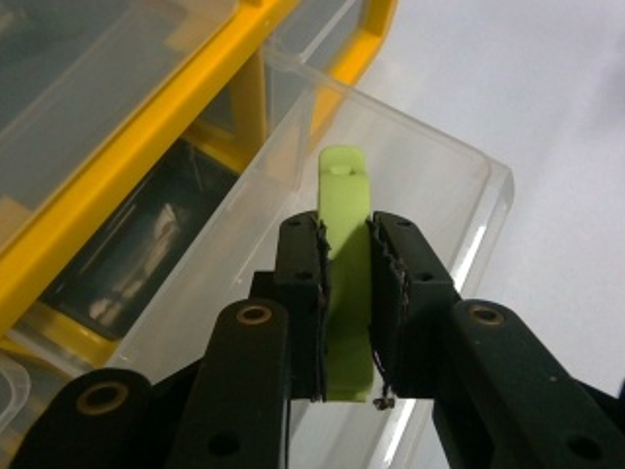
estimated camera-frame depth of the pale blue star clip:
not found
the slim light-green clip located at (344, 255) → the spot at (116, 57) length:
3 inches
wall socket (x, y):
no wall socket in this image
